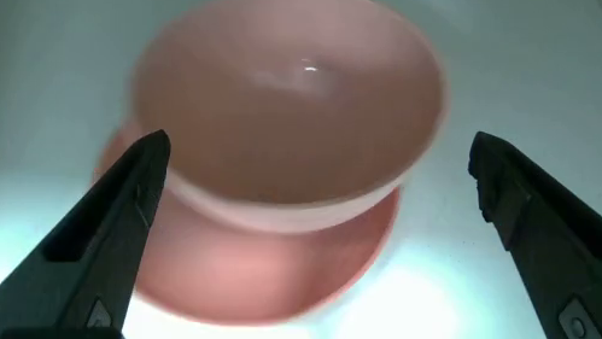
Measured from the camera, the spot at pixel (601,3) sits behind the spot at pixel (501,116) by 0.049 m.
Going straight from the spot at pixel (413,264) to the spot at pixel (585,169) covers 0.105 m.
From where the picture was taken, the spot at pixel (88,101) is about 0.238 m away.
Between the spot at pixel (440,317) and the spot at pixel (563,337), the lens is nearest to the spot at pixel (563,337).
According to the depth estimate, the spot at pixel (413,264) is 0.181 m from the camera.
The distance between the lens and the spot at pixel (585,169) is 0.201 m.
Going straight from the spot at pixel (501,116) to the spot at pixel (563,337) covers 0.160 m.
